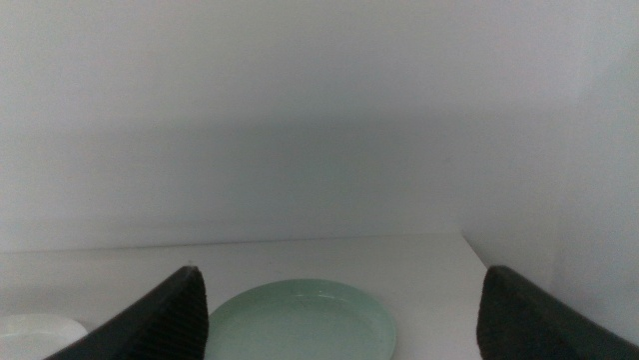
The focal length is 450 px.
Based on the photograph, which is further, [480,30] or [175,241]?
[175,241]

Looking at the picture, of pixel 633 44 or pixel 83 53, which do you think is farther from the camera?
pixel 83 53

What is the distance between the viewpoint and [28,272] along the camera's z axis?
0.616 meters

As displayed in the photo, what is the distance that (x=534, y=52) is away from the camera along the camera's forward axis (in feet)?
1.957

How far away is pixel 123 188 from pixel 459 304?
1.566ft

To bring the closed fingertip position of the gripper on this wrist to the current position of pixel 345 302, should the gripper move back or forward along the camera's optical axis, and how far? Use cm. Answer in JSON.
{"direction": "forward", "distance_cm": 37.9}

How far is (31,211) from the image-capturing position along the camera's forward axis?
26.04 inches

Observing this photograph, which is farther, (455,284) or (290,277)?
(290,277)

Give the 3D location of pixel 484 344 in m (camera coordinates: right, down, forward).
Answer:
(0.044, 0.041, 0.115)

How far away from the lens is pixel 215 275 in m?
0.582

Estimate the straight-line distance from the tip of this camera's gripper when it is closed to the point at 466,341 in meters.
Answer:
0.363

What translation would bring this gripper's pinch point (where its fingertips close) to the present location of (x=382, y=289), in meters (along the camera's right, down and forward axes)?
(0.075, 0.093, 0.411)

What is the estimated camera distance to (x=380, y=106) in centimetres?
61.6

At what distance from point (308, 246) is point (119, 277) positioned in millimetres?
255

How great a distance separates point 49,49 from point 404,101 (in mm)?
476

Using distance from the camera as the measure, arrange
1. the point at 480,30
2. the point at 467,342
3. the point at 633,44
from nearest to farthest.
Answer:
the point at 467,342, the point at 633,44, the point at 480,30

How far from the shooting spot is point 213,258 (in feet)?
2.072

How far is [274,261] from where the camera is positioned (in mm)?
613

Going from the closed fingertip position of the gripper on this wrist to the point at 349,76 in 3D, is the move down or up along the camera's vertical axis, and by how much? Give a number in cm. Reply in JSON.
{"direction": "up", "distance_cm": 17.4}

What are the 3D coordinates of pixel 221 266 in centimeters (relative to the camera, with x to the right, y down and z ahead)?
(-12.3, 11.3, 60.7)

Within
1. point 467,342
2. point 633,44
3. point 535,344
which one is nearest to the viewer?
point 535,344

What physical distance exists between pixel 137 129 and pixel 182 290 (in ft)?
1.885

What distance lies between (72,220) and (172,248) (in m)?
0.150

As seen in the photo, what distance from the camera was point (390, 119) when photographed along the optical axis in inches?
24.49

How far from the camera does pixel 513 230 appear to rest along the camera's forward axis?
674 millimetres

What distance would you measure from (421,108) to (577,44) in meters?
0.215

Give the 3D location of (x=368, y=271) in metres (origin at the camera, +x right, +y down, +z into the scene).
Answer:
(0.071, 0.113, 0.575)
